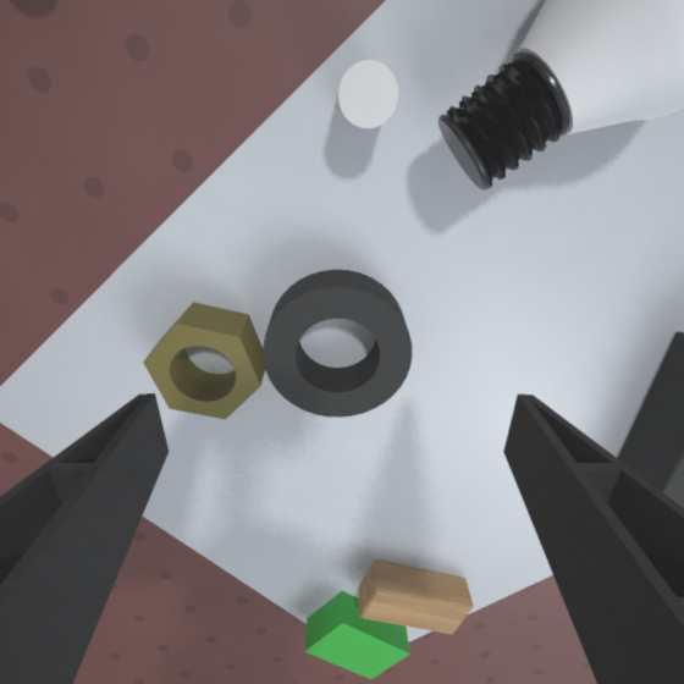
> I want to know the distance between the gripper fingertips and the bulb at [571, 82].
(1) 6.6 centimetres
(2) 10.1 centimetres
(2)
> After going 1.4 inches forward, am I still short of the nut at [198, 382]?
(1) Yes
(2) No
(1)
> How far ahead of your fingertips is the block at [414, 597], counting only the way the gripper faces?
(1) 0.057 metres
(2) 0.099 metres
(1)
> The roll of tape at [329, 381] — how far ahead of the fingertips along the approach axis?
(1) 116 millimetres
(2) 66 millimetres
(2)
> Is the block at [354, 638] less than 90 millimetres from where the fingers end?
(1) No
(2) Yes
(1)
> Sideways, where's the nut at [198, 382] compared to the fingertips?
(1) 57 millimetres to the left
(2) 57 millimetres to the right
(1)
